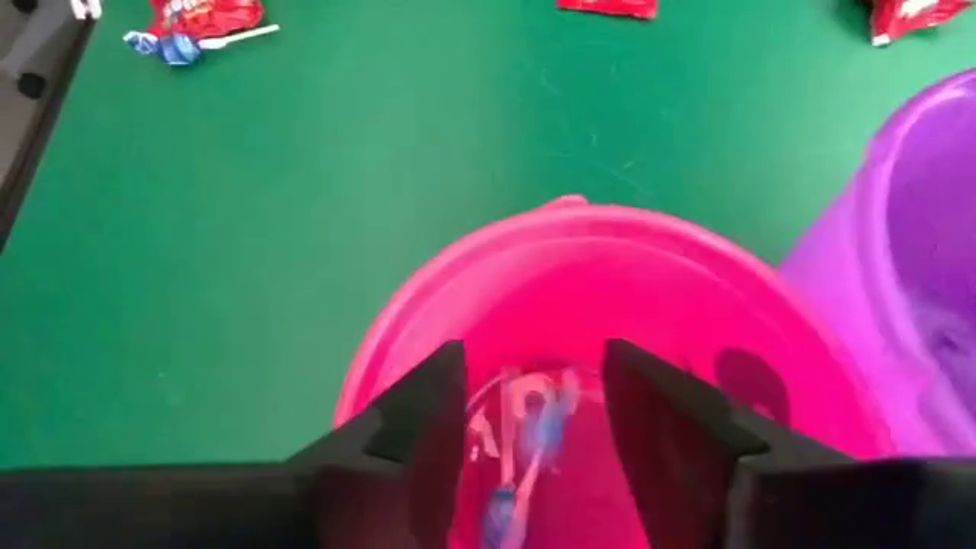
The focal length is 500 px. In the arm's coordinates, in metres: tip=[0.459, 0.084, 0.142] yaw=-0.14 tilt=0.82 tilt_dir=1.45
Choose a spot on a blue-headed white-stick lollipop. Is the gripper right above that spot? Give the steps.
Blue-headed white-stick lollipop: pixel (546, 430)
Where the gripper would land: (524, 445)
Gap right in the image ≈ 0.011 m
Gap up in the image ≈ 0.007 m
Image right, in the arm's axes = (cos(yaw), sin(yaw)) = (cos(-0.14), sin(-0.14)) = (0.990, -0.140)
Image up, in the arm's axes = (-sin(yaw), cos(yaw)) = (0.140, 0.990)
Move = gap right × image right + gap up × image up = 0.011 × (0.990, -0.140) + 0.007 × (0.140, 0.990) = (0.012, 0.005) m
Target = tip + move = (0.459, 0.084) + (0.012, 0.005) = (0.471, 0.089) m
Length of the move = √(0.012² + 0.005²) = 0.013 m
Lined up (within 0.02 m)? 0.013 < 0.02, so yes
